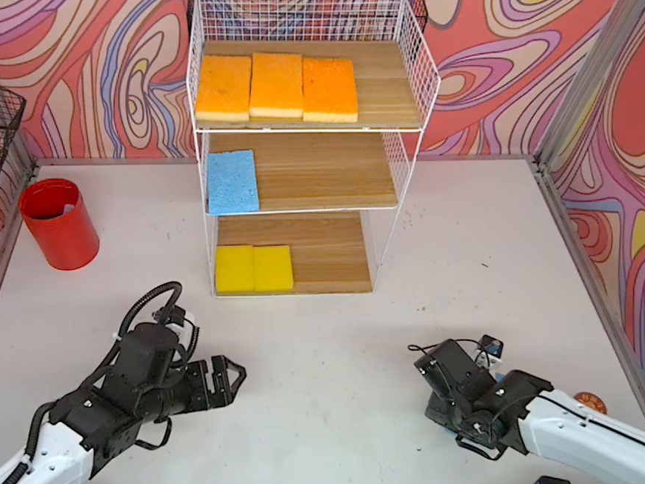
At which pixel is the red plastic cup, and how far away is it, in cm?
(68, 239), 103.2 cm
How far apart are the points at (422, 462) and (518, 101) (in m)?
0.78
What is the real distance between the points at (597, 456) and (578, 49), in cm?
85.2
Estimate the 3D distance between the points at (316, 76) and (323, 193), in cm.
18.9
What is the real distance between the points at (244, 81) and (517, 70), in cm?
68.9
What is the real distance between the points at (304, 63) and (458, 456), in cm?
63.6
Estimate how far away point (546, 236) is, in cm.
112.3
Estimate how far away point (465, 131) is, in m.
1.24
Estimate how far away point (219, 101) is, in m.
0.70
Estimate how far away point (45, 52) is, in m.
1.06
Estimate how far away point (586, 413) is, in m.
0.56
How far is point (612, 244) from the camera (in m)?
1.05
